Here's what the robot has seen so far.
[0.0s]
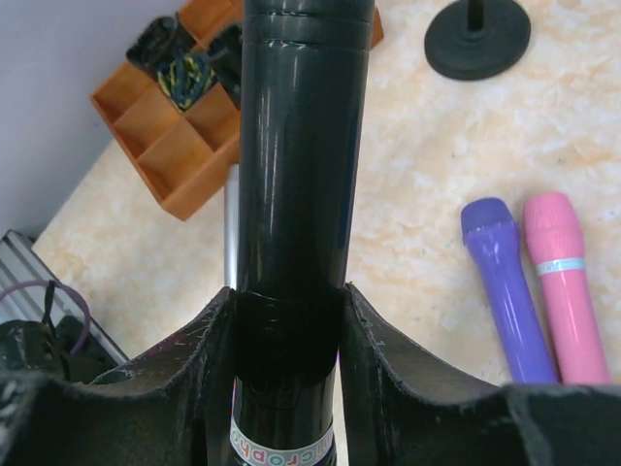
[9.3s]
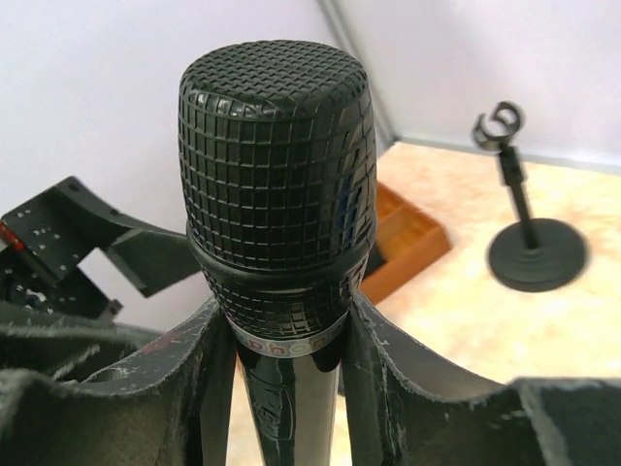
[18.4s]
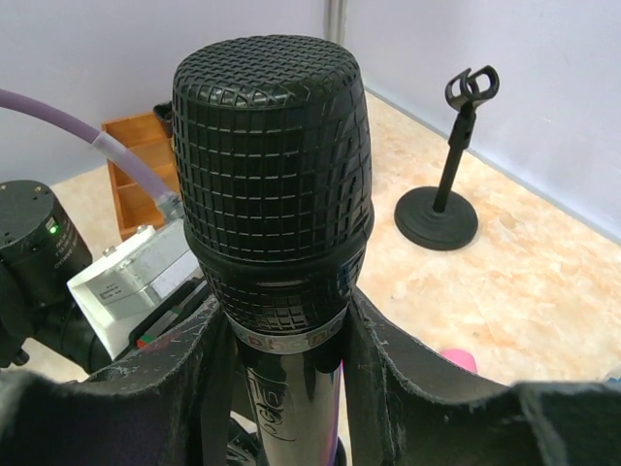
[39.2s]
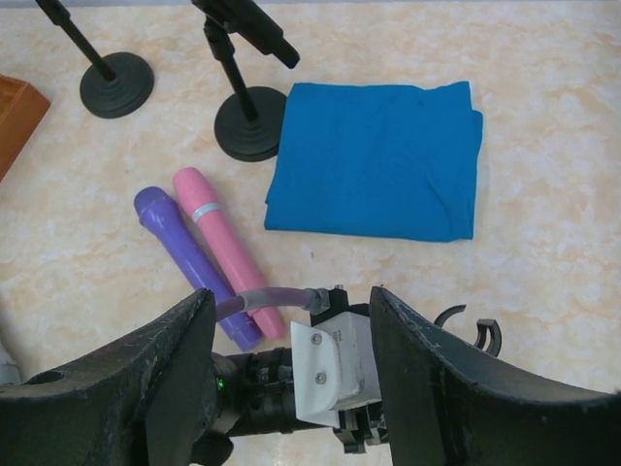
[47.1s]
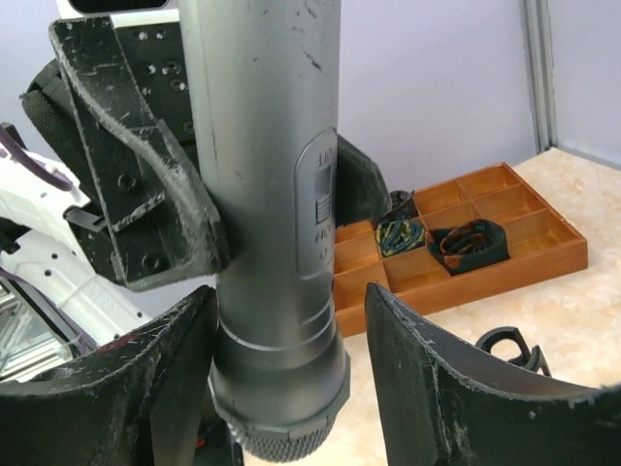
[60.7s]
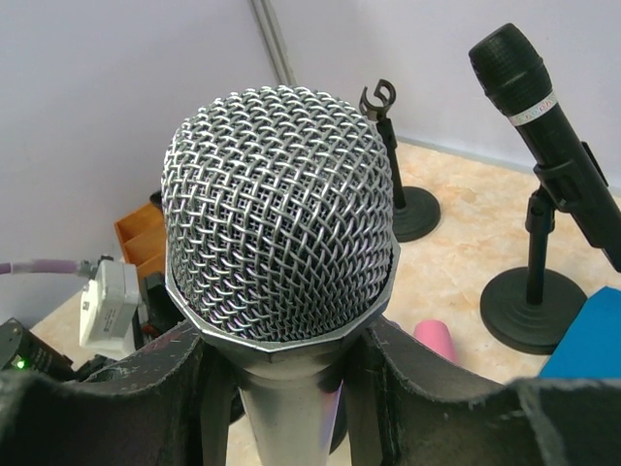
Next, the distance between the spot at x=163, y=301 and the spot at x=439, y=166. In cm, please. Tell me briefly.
roughly 52.8cm
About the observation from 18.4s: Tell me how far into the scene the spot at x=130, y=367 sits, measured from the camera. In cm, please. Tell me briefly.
About 7.8cm from the camera.
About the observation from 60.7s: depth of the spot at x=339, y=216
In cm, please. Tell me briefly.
The camera is 7.9cm from the spot at x=339, y=216.
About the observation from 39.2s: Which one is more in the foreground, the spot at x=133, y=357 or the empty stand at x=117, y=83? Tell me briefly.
I'd say the spot at x=133, y=357.
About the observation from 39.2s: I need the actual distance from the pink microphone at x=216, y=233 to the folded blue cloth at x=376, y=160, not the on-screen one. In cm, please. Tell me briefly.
They're about 21.0cm apart.
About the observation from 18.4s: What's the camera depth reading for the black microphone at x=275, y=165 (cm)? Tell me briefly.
Roughly 7.5cm.
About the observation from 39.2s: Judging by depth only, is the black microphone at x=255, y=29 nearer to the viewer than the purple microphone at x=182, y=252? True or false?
True.
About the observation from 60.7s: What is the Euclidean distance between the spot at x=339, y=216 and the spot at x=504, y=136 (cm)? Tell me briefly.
About 68.9cm.
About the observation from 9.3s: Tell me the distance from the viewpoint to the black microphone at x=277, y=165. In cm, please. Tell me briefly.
Around 7.5cm.
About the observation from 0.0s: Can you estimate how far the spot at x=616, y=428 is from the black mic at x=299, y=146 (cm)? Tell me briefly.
~8.2cm
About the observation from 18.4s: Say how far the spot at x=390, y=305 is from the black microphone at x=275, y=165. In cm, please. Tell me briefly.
Around 44.4cm, point to point.
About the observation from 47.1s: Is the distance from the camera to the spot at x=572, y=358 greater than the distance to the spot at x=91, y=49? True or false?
True.
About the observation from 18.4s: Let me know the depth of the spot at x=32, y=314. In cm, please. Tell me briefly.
It's about 24.0cm away.
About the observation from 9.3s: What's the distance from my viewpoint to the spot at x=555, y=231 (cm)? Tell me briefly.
It's roughly 52.3cm from the lens.
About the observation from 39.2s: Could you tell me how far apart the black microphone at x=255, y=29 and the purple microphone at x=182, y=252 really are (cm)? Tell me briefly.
roughly 25.1cm
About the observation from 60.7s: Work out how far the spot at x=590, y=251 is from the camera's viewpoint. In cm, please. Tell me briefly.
The camera is 51.9cm from the spot at x=590, y=251.
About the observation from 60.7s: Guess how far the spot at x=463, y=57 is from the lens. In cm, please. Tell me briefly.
It's about 64.2cm away.
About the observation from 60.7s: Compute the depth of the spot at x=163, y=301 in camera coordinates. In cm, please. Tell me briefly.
Approximately 35.3cm.
